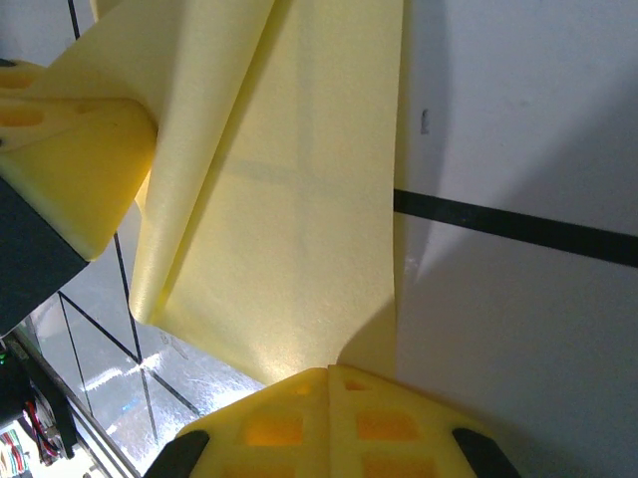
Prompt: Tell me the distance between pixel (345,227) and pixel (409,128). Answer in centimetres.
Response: 2.3 cm

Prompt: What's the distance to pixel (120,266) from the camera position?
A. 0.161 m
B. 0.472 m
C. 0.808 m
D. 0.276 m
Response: A

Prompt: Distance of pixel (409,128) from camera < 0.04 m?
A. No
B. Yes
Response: A

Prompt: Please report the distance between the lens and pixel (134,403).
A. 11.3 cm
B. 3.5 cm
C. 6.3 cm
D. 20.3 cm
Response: D

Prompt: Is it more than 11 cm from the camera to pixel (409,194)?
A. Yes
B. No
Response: B

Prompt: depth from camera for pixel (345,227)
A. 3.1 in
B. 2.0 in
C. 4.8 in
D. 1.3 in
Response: A

